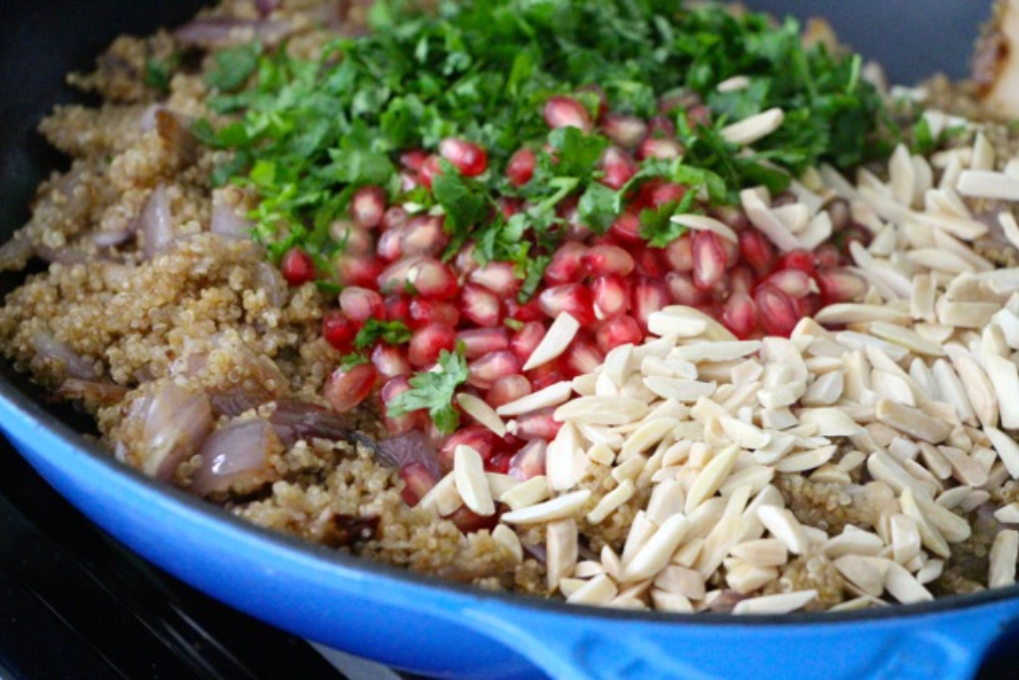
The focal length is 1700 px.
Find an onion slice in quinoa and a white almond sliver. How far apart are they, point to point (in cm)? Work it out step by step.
Onion slice in quinoa: at (237, 458), depth ≈ 33.7 cm
White almond sliver: at (473, 481), depth ≈ 34.9 cm
Difference across the image ≈ 4.7 cm
Depth difference = 34.9 - 33.7 = 1.2 cm
Straight-line distance = sqrt(difference across the image^2 + depth difference^2) = sqrt(4.7^2 + 1.2^2) = 4.9 cm
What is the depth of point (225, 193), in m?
0.40
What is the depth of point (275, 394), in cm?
35.8
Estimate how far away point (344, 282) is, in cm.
39.4
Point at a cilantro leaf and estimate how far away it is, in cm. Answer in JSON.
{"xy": [434, 391], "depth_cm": 36.5}
